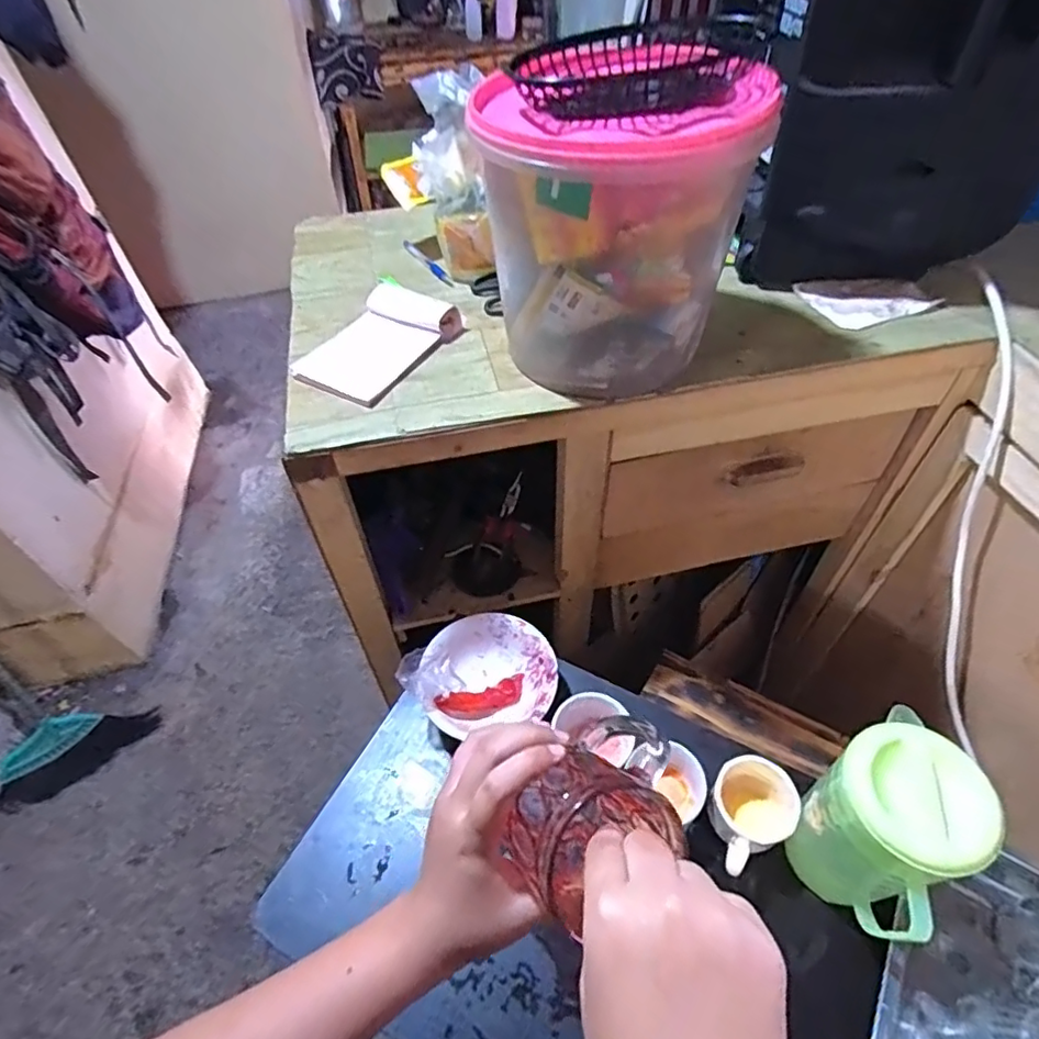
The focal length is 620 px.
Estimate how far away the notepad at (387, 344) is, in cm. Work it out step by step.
Endpoints: (290, 371), (461, 316)
Physical size ~ 20.3 cm
Size in the image = sqrt((461 - 290)**2 + (371 - 316)**2) = 180 px
Distance = focal length * physical size / size in the image = 620 * 20.3 / 180 = 69.9 cm
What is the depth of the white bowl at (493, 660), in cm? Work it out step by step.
Endpoints: (419, 670), (558, 670)
Physical size ~ 16.5 cm
Size in the image = 558 - 419 = 139 px
Distance = focal length * physical size / size in the image = 620 * 16.5 / 139 = 73.6 cm
